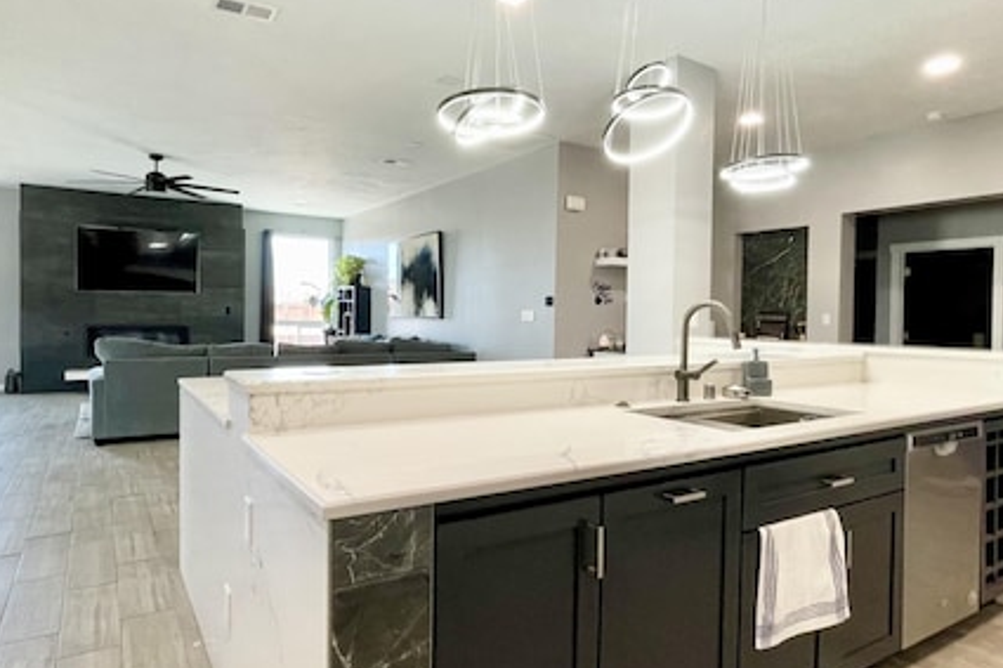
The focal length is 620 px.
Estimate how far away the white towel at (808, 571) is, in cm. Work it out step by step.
Edges: (835, 510), (756, 649)
True span ~ 44.3 cm
Span in pixels = sqrt((835 - 756)**2 + (649 - 510)**2) = 160 px
Distance = focal length * true span / span in pixels = 620 * 44.3 / 160 = 171.7 cm
